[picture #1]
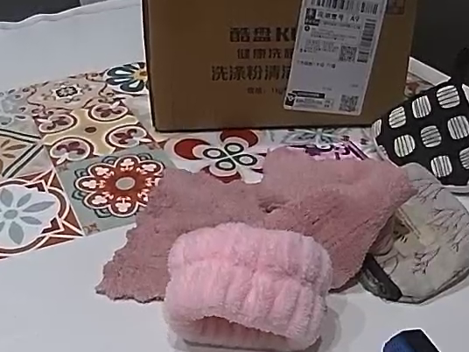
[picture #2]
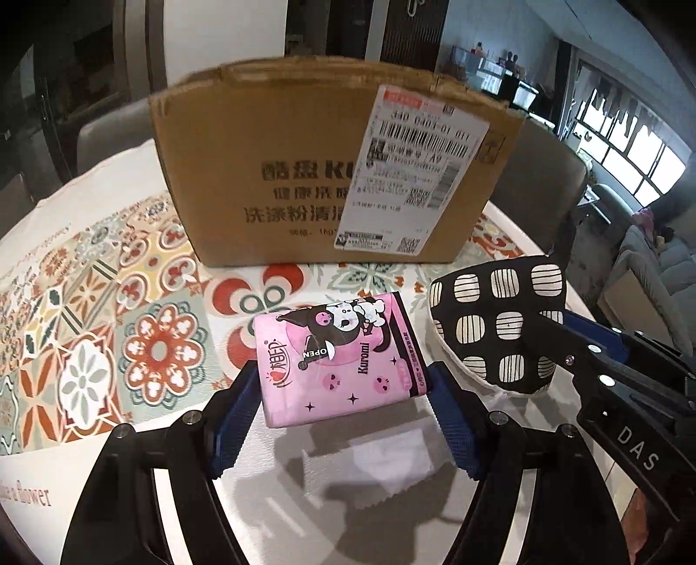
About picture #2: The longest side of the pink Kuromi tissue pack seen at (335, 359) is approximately 7.0 centimetres.
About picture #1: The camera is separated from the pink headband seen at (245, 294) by 24.7 centimetres.
